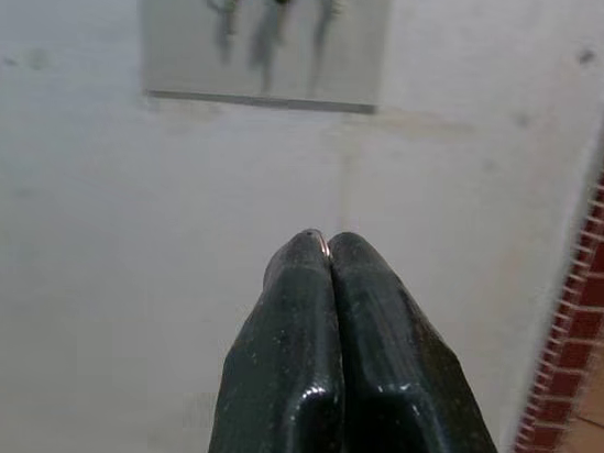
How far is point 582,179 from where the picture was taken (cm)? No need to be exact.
58 cm.
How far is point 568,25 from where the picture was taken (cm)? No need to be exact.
52 cm.
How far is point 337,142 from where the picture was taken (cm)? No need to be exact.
57 cm.
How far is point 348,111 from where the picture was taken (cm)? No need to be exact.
56 cm.
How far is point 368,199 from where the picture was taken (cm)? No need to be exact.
60 cm.
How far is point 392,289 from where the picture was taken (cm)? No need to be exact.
7 cm.
